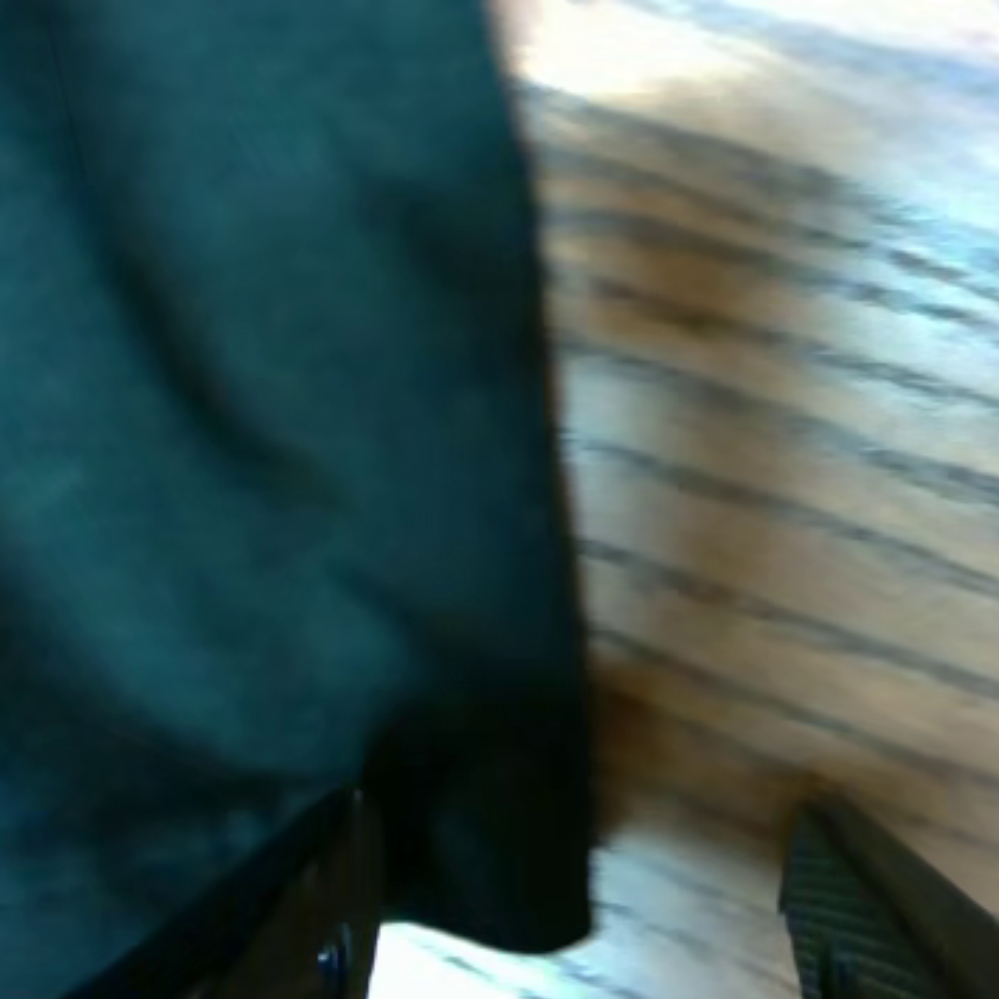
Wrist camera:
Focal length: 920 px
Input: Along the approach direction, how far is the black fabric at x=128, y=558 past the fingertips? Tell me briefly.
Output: Roughly 0.4 inches ahead of the tips.
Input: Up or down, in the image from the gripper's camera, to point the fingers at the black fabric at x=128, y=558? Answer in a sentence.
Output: Camera frame says up.
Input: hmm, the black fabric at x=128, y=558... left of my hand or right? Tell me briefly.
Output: Left, judging by the image.
